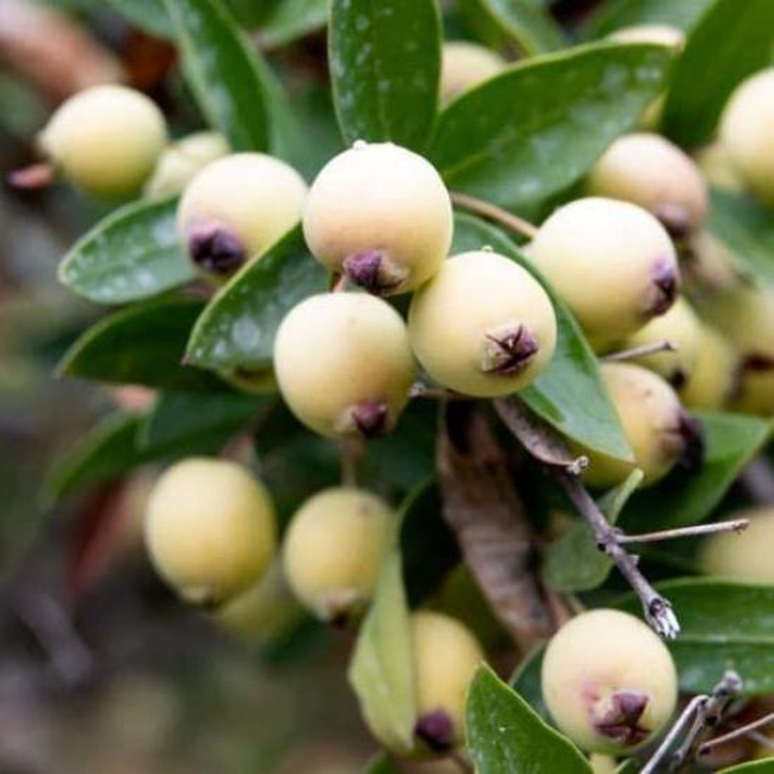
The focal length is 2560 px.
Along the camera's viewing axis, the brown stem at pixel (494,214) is 16.6 centimetres out.
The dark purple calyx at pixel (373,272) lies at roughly 14.2 centimetres from the camera.
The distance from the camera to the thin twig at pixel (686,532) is 14.5 centimetres.
